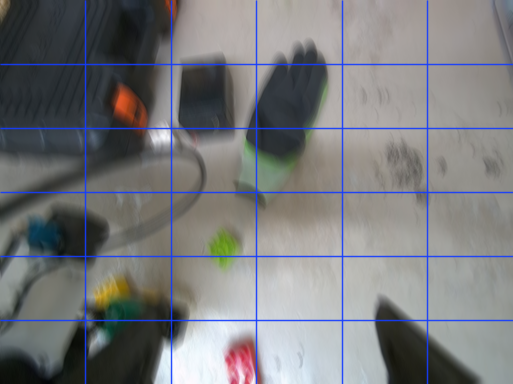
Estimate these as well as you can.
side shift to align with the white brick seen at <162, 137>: 160 millimetres left
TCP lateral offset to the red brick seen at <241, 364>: 27 millimetres left
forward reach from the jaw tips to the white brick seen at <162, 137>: 268 millimetres
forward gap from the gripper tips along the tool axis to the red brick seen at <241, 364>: 72 millimetres
